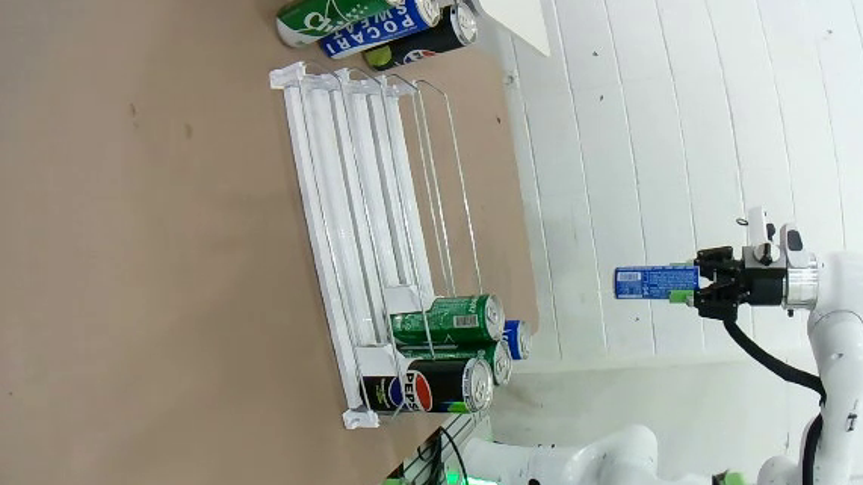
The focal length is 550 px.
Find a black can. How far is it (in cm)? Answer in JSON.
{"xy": [455, 386], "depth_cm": 52.4}
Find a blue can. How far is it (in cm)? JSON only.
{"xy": [417, 12], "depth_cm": 53.3}
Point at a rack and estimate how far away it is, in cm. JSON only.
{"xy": [354, 168], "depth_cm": 59.2}
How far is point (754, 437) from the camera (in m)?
1.828
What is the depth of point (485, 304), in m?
0.583
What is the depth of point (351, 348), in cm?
57.0
